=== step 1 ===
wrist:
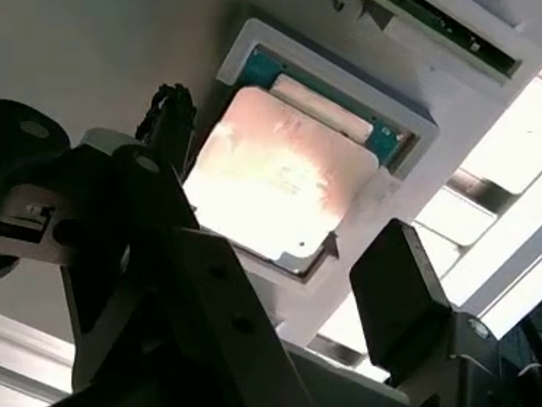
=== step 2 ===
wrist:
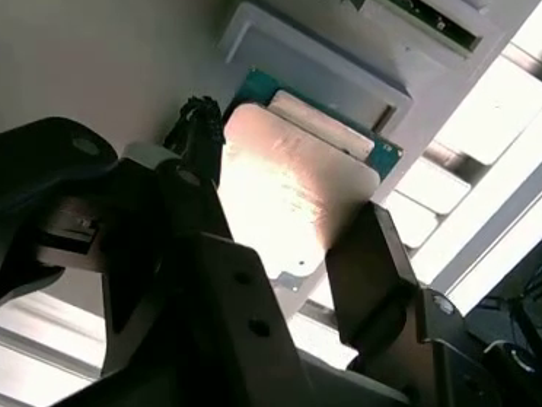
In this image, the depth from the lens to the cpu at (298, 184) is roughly 151 mm.
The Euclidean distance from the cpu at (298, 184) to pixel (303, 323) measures 102 mm.
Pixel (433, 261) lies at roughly 222 mm from the camera.
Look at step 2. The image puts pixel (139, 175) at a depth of 116 mm.
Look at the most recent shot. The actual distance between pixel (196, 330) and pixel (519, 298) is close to 1172 mm.
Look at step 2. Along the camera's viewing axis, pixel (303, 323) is 237 mm out.
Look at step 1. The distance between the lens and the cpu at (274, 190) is 156 mm.
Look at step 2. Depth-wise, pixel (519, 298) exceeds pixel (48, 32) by 961 mm.
